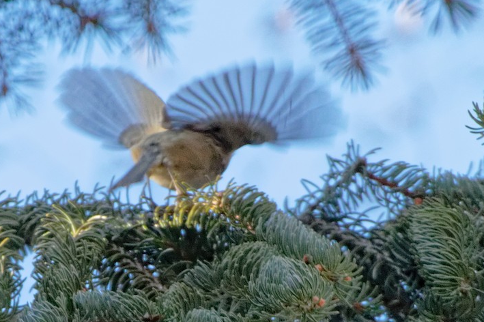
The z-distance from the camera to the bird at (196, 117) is fifty-six centimetres.
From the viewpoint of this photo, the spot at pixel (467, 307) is forty centimetres away.
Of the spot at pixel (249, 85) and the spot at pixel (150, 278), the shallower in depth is the spot at pixel (150, 278).
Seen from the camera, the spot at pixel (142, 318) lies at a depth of thirty-nine centimetres.
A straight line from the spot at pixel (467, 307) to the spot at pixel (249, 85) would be nineteen centimetres long.
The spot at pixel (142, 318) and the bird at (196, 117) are nineteen centimetres apart.
